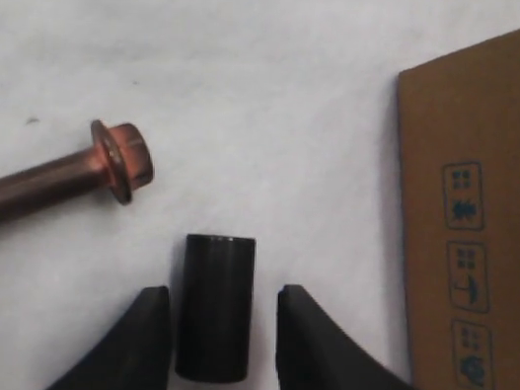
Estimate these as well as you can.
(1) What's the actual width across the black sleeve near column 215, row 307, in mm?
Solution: about 18mm
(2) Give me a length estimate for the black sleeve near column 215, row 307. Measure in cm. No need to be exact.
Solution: about 3cm
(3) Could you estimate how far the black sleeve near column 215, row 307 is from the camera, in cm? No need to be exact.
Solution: about 12cm
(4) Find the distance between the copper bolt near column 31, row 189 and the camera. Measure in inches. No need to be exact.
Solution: about 4in
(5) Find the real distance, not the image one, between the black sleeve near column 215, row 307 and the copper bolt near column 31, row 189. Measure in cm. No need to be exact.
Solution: about 5cm
